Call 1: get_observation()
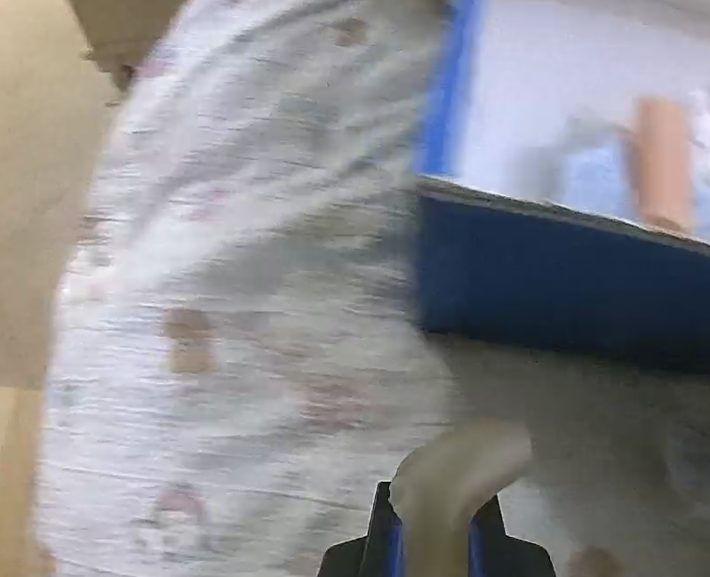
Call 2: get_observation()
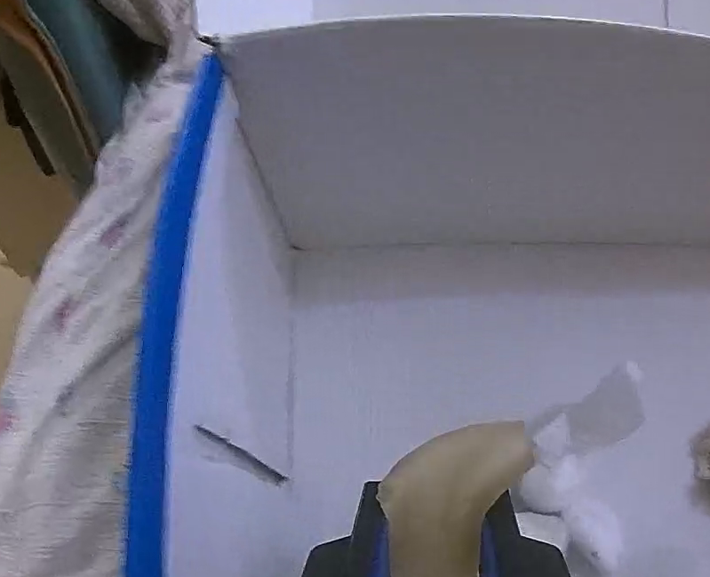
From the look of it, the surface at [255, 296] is 194 millimetres from the camera.
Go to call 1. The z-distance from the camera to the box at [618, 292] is 120 millimetres.
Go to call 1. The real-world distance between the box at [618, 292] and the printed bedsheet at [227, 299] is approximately 150 millimetres.
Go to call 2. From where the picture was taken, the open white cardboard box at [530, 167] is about 202 millimetres away.
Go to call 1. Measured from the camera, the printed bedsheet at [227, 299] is 217 millimetres away.
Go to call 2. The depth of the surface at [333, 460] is 215 millimetres.
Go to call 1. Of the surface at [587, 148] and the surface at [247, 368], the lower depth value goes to the surface at [587, 148].
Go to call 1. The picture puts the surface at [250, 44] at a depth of 284 millimetres.
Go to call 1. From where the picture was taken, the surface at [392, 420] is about 190 millimetres away.
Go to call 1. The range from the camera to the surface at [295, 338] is 208 millimetres.
